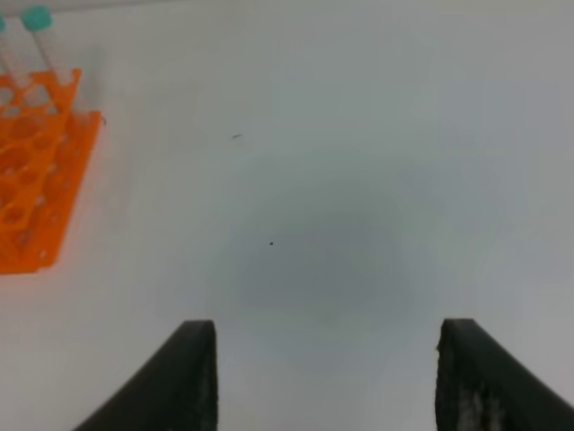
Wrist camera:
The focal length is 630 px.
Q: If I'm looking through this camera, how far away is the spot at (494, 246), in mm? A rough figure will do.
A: 438 mm.
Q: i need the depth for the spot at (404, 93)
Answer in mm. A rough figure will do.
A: 547 mm.
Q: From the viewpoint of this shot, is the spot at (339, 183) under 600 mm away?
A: Yes.
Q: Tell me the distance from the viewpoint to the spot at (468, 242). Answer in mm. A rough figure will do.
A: 442 mm.
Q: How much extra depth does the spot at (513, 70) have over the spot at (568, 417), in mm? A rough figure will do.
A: 466 mm.
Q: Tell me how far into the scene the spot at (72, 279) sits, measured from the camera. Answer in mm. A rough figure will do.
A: 464 mm.
